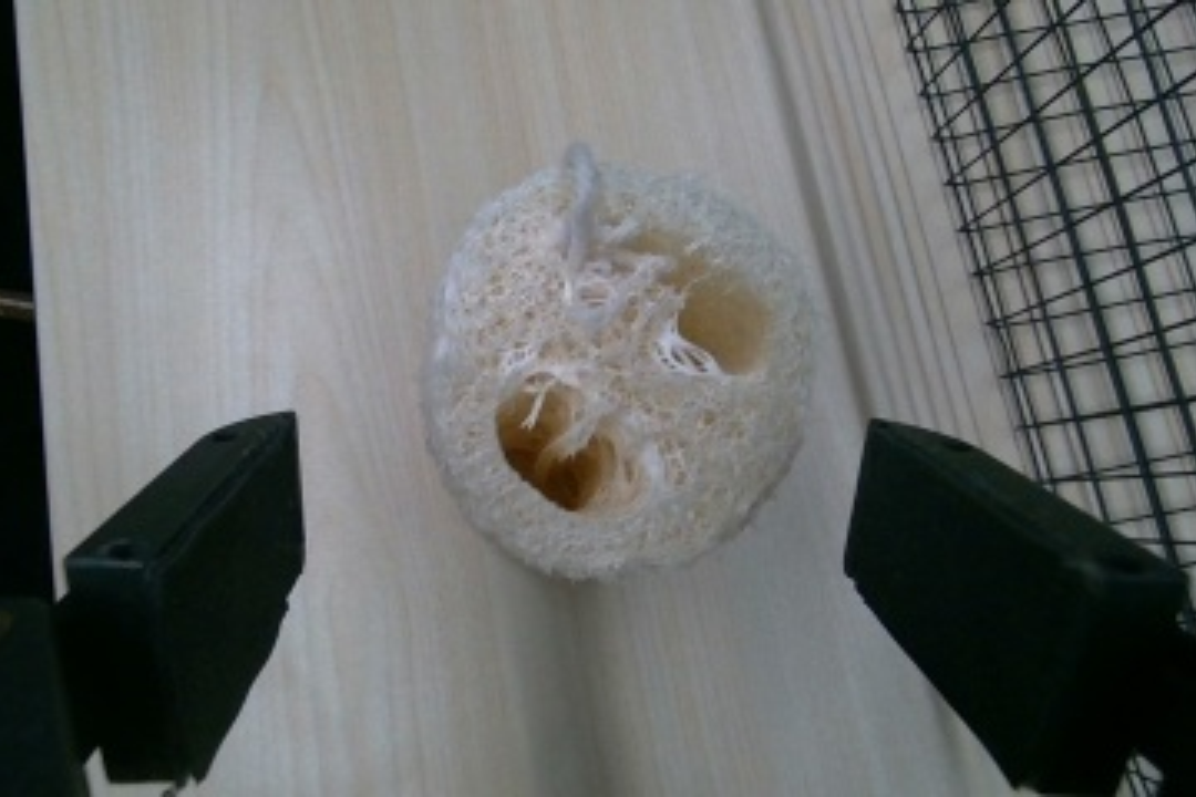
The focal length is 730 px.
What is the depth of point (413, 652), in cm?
17.5
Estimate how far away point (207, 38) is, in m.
0.20
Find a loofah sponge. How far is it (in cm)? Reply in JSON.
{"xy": [616, 376], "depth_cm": 10.7}
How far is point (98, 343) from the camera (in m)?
0.19
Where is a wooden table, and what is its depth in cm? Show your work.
Position in the image: (300, 214)
Opposite edges: (44, 398), (1001, 398)
Size in the image = 1001 - 44 = 957 px
True size ≈ 24.5 cm
Depth = focal length * true size / size in the image = 730 * 24.5 / 957 = 18.7 cm
